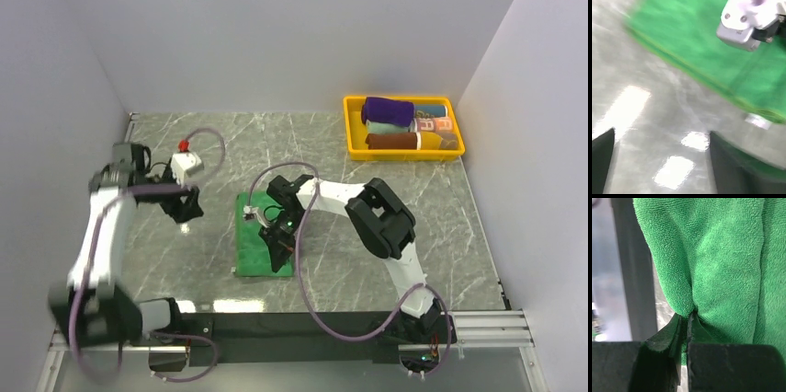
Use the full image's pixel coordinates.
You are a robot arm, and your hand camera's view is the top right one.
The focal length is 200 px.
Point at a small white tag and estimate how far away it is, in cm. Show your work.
Position in the image: (759, 120)
Endpoints: (747, 116), (770, 126)
Span in pixels = √((770 − 747)² + (126 − 116)²) = 25 px
Real span ≈ 4.1 cm
Depth = focal length × real span / span in pixels = 200 × 4.1 / 25 = 32.8 cm
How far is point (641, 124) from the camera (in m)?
0.316
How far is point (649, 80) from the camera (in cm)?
31.4
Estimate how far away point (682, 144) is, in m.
0.319
